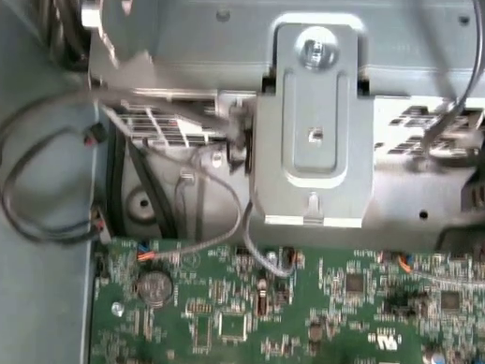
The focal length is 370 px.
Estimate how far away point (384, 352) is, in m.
0.224
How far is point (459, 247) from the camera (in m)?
0.239
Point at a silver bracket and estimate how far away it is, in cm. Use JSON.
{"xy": [312, 177], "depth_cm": 14.9}
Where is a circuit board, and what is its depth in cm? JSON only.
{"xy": [356, 327], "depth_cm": 22.5}
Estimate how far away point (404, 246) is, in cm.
24.0
